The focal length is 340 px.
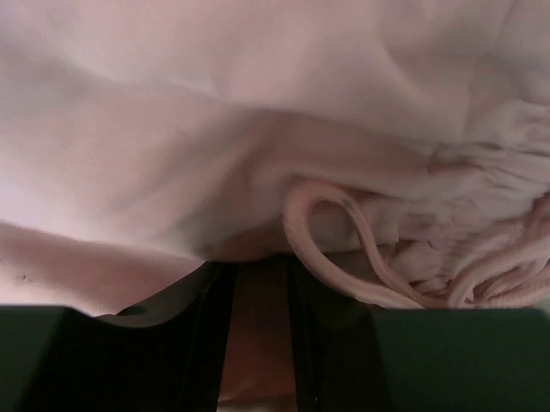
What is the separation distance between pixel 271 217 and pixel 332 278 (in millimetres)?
28

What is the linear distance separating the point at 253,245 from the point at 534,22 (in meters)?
0.10

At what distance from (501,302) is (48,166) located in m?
0.16

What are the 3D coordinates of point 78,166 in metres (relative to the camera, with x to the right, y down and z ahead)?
(-0.059, -0.013, 0.101)

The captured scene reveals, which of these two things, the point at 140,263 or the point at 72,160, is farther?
the point at 140,263

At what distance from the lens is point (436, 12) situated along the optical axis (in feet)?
0.25

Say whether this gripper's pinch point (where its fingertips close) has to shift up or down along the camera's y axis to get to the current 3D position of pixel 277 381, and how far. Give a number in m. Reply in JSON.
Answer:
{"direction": "down", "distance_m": 0.050}

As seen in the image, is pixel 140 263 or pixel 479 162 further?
pixel 140 263

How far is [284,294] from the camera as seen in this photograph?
0.12 meters

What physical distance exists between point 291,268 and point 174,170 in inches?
1.95

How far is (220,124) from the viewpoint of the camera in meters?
0.10

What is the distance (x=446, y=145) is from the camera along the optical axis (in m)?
0.10

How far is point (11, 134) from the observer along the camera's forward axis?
0.318ft

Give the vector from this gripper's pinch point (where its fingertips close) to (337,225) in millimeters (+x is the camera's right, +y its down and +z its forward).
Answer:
(26, -12, -40)

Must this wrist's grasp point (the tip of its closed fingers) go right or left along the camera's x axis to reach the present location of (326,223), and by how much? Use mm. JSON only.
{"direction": "right", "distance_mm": 23}

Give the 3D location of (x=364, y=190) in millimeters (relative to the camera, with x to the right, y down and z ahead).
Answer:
(28, -6, 105)

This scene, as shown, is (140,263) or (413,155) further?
(140,263)

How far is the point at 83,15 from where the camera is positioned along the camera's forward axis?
0.270 ft

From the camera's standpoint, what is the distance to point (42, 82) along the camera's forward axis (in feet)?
0.30

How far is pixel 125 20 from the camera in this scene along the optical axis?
82mm

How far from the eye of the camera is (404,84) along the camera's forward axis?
0.283 feet

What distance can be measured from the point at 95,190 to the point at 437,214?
0.356 feet

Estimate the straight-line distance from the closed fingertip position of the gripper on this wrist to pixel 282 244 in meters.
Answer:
0.03

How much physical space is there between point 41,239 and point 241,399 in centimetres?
9.6

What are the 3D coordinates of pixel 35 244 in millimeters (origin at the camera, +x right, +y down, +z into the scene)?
(-87, 12, 120)
